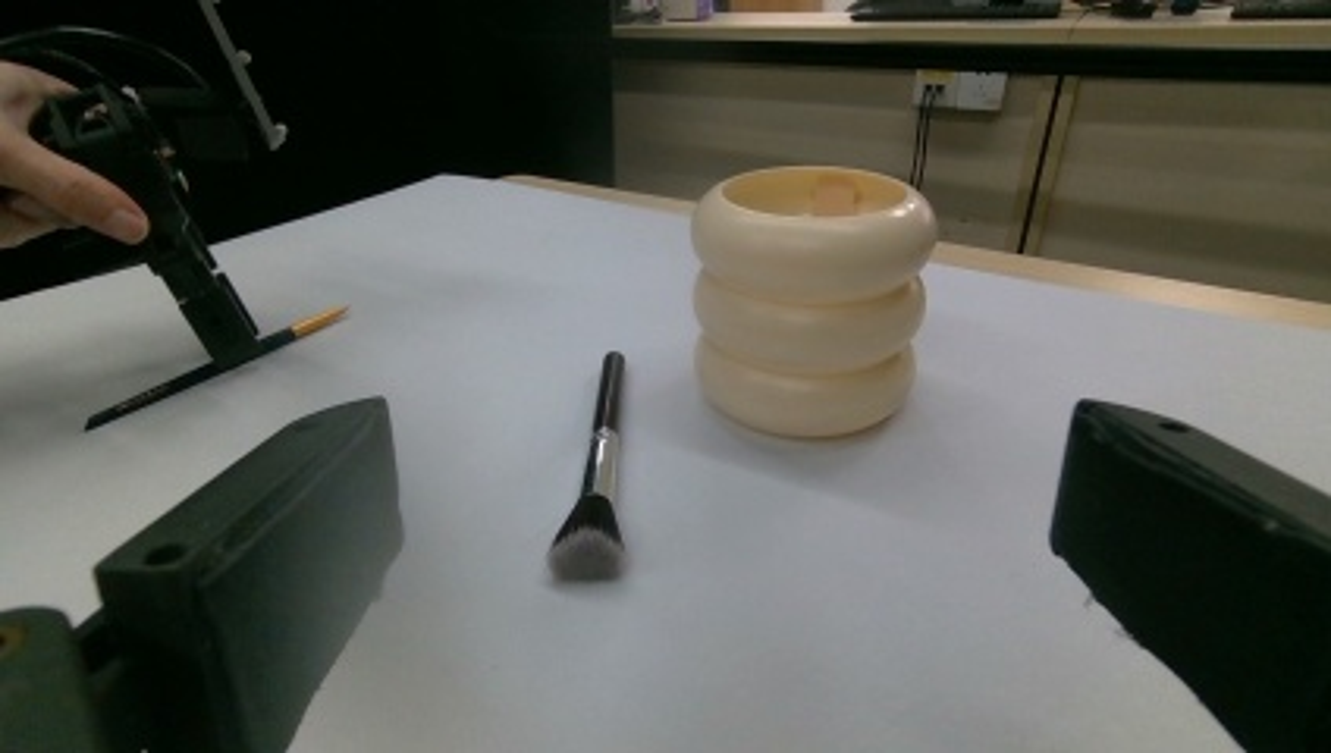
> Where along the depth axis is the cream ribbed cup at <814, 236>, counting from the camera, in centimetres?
About 25 centimetres.
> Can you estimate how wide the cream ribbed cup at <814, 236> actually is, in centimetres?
About 10 centimetres.
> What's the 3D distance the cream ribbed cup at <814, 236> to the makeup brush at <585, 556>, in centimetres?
About 14 centimetres.
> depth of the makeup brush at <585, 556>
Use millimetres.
About 237 millimetres.
